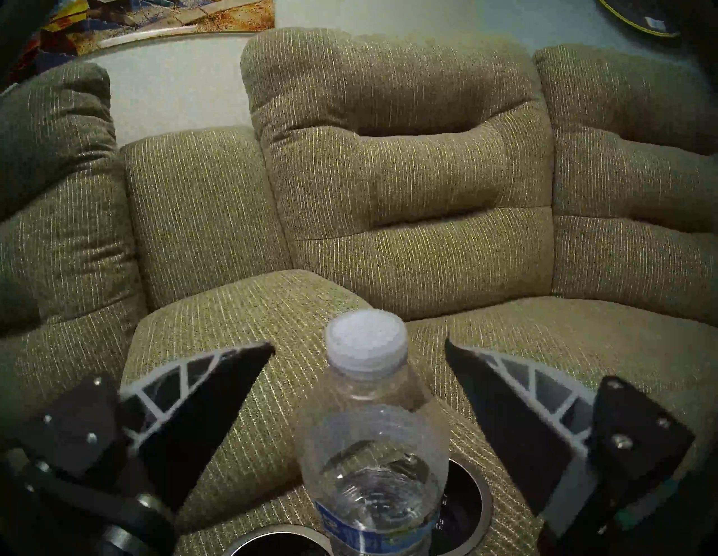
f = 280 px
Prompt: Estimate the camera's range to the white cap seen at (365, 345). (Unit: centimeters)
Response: 8.6 centimeters

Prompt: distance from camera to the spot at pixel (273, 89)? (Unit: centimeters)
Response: 51.3 centimeters

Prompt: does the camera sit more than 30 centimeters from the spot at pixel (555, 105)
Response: yep

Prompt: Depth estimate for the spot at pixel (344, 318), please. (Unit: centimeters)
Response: 9.8 centimeters

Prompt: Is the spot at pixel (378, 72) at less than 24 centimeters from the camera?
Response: nope

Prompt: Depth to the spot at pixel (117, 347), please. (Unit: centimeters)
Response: 36.8 centimeters

